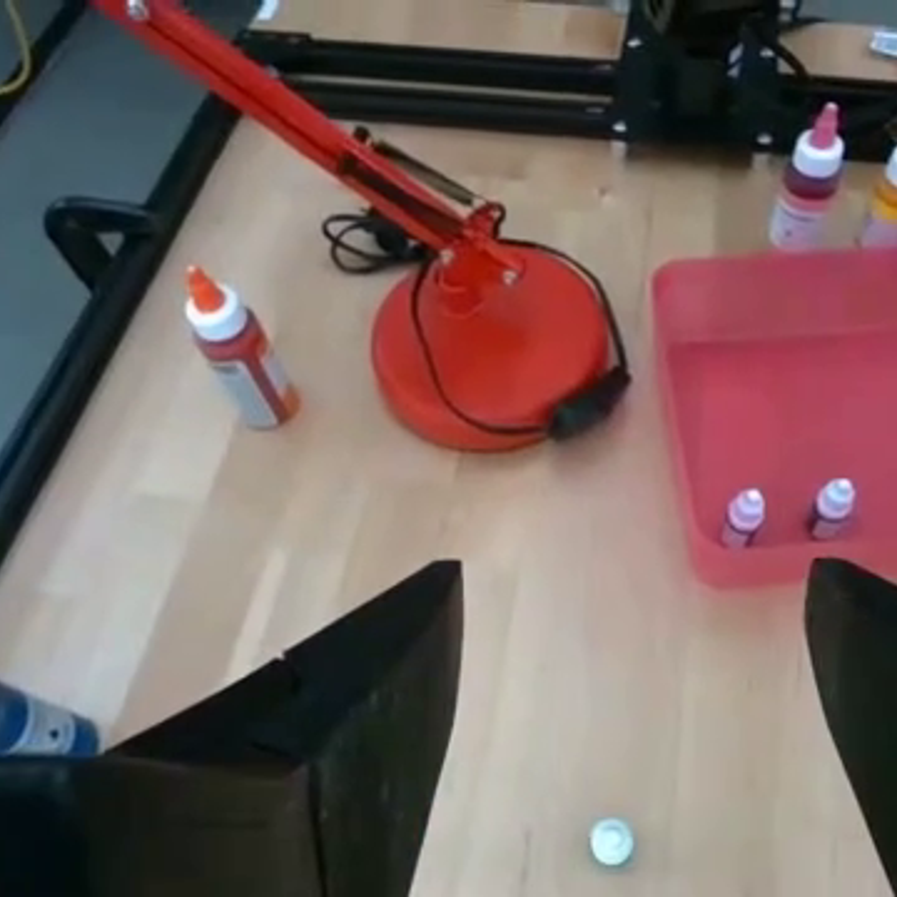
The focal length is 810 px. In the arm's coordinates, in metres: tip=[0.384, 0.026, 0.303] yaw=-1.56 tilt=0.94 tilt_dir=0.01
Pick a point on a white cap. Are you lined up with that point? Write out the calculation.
White cap: pixel (609, 833)
Where the gripper would land if lowered vertically: (603, 870)
Error right in the image ≈ 0.003 m
Error up in the image ≈ 0.015 m
Image right, in the arm's axes = (cos(yaw), sin(yaw)) = (cos(-1.56), sin(-1.56)) = (0.011, -1.000)
Image up, in the arm's axes = (-sin(yaw), cos(yaw)) = (1.000, 0.011)
Move = error right × image right + error up × image up = 0.003 × (0.011, -1.000) + 0.015 × (1.000, 0.011) = (0.015, -0.003) m
New position = tip + move = (0.384, 0.026) + (0.015, -0.003) = (0.399, 0.023) m
Length of the move = √(0.015² + (-0.003)²) = 0.015 m
Lined up (within 0.02 m)? 0.015 < 0.02, so yes
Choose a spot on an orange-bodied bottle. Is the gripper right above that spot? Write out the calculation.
Orange-bodied bottle: pixel (232, 345)
Where the gripper would land if lowered vertically: (603, 870)
Error right in the image ≈ -0.191 m
Error up in the image ≈ 0.245 m
Image right, in the arm's axes = (cos(yaw), sin(yaw)) = (cos(-1.56), sin(-1.56)) = (0.011, -1.000)
Image up, in the arm's axes = (-sin(yaw), cos(yaw)) = (1.000, 0.011)
Move = error right × image right + error up × image up = -0.191 × (0.011, -1.000) + 0.245 × (1.000, 0.011) = (0.243, 0.194) m
New position = tip + move = (0.384, 0.026) + (0.243, 0.194) = (0.627, 0.220) m
Length of the move = √(0.243² + 0.194²) = 0.311 m
Lined up (within 0.02 m)? 0.311 ≥ 0.02, so no
